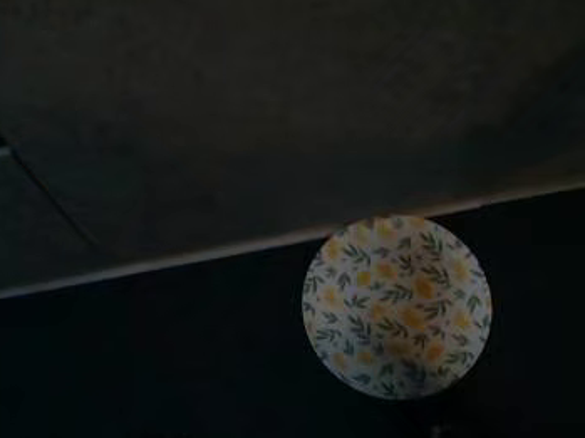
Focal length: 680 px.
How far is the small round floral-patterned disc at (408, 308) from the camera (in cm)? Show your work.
Actual size ≈ 19.1 cm
Edges: (302, 308), (491, 308)
Apparent size = 491 - 302 = 189 px
Depth = focal length * actual size / apparent size = 680 * 19.1 / 189 = 68.7 cm
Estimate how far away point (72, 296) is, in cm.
69.1
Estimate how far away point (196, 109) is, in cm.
36.6
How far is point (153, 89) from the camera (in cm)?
33.9
